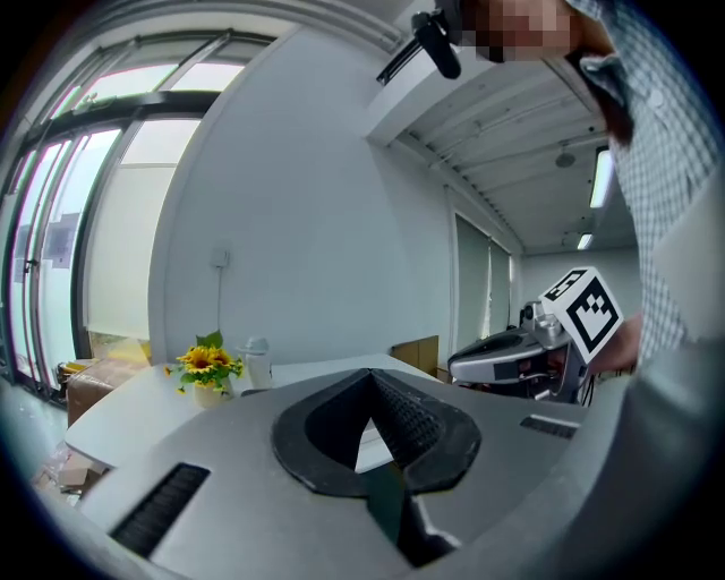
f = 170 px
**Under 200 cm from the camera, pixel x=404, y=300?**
yes

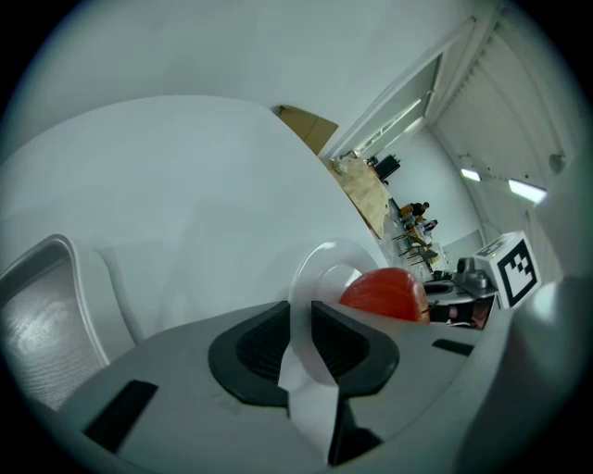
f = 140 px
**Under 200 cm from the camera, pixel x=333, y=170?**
yes

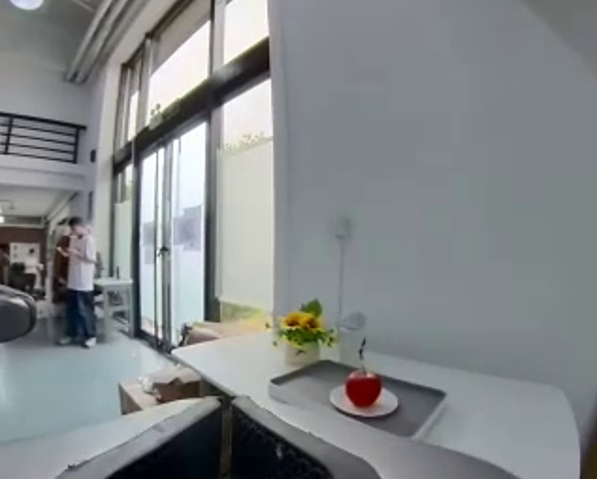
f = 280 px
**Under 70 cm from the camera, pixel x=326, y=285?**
no

